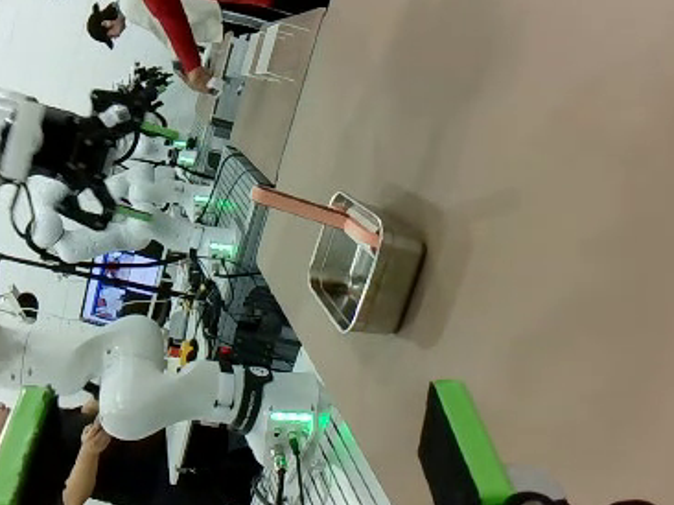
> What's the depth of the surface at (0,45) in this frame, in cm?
Looks like 383.5 centimeters.
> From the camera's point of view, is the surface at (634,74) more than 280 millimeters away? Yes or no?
yes
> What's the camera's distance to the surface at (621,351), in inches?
The camera is 15.8 inches from the surface at (621,351).
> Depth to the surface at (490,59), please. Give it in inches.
About 25.0 inches from the camera.
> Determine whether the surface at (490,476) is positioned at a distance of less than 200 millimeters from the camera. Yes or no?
yes
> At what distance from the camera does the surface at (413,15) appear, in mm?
It's roughly 835 millimeters from the lens.
